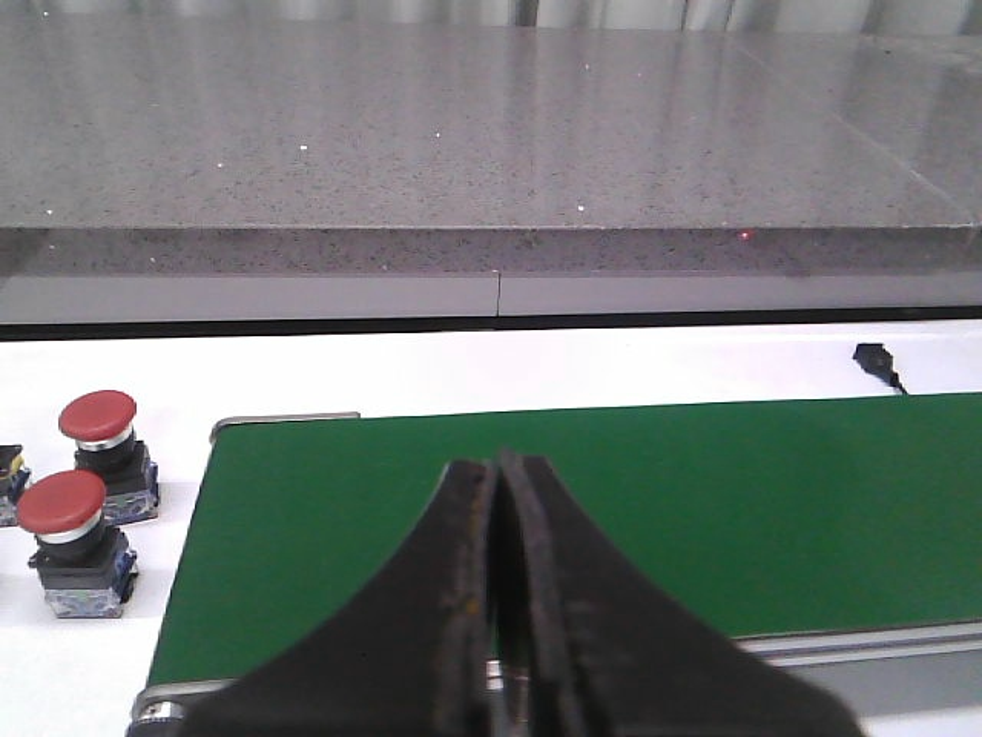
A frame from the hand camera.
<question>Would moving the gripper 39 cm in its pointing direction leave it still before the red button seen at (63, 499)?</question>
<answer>nope</answer>
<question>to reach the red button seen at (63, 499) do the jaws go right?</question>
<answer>nope</answer>
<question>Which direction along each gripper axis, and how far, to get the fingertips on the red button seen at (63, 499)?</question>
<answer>left 19.8 cm / down 12.5 cm / forward 21.4 cm</answer>
